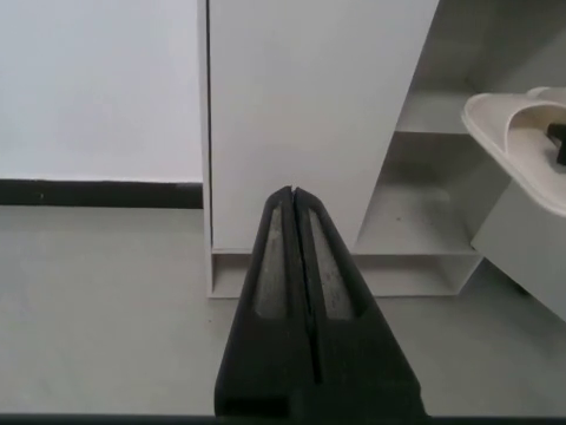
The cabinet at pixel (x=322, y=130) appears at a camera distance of 45.3 centimeters.
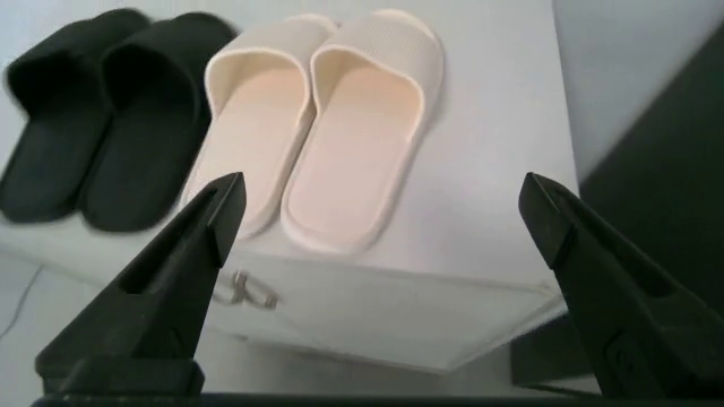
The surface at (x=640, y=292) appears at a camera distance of 7.5 centimeters.
